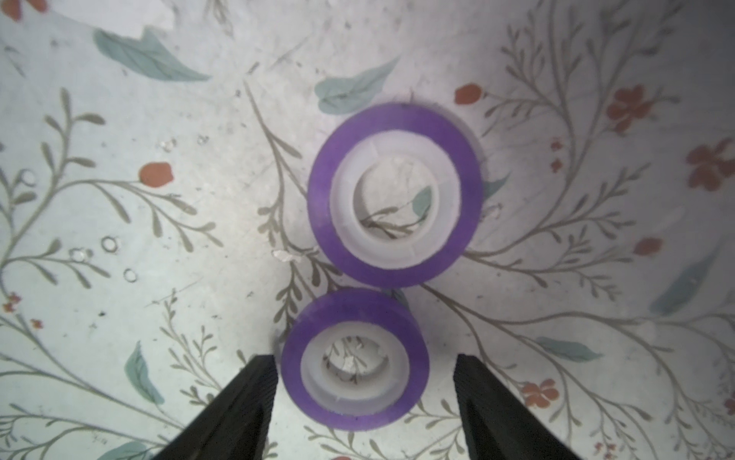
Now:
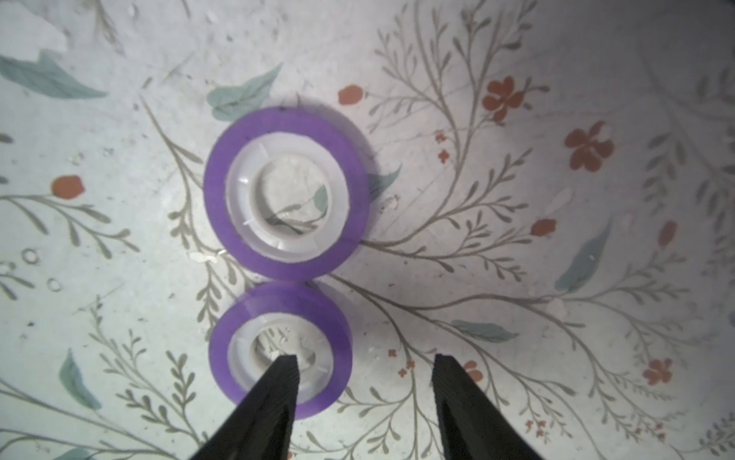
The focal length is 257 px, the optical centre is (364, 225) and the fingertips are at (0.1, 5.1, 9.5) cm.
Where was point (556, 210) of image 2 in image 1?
[664, 229]
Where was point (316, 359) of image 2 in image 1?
[390, 369]
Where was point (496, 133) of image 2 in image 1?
[616, 144]
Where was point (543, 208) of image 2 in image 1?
[651, 227]
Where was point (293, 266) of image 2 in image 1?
[388, 273]
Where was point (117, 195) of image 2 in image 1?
[206, 186]
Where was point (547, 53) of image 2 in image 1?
[684, 61]
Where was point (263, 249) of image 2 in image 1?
[360, 253]
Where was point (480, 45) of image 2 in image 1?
[615, 48]
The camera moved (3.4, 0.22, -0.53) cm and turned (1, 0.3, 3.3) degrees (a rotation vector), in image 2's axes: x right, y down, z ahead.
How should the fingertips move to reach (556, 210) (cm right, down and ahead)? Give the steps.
Same point in image 1: (664, 229)
Lens distortion: small
With the camera's turn undone = (664, 229) rotated by (-1, -0.3, -3.3) degrees = (661, 216)
Disparity in x = 661 - 556 = 105 px
Pixels from centre = 661 - 364 = 297 px
Depth = (focal length × move right - pixels from centre × move ahead) / disparity = (257 × 3.4 - 297 × (-0.53)) / 105 = (873.8 - (-157.41)) / 105 = 1031.21 / 105 = 9.8 cm
Right of the camera = (x - centre x) × depth / focal length = (556 - 364) × 9.8 / 257 = 7.3 cm
Down from the camera = (y - centre y) × depth / focal length = (210 - 225) × 9.8 / 257 = -0.6 cm
Offset = (right, down, depth) - fingertips = (7.3, -0.6, 9.8) - (0.1, 5.1, 9.5) = (7.2, -5.7, 0.3) cm
Between the fingers? no
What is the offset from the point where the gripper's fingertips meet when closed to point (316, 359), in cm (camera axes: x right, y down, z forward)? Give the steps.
Same point in image 1: (390, 369)
Lens distortion: small
With the camera's turn undone = (390, 369) rotated by (-1, -0.3, -3.3) degrees = (397, 373)
Disparity in x = 397 - 316 = 81 px
Pixels from centre = 397 - 364 = 33 px
Depth = (focal length × move right - pixels from centre × move ahead) / disparity = (257 × 3.4 - 33 × (-0.53)) / 81 = (873.8 - (-17.49)) / 81 = 891.29 / 81 = 11.0 cm
Right of the camera ≈ -2.0 cm
Down from the camera ≈ 5.3 cm
Offset = (right, down, depth) - fingertips = (-2.0, 5.3, 11.0) - (0.1, 5.1, 9.5) = (-2.1, 0.2, 1.5) cm
Between the fingers? maybe
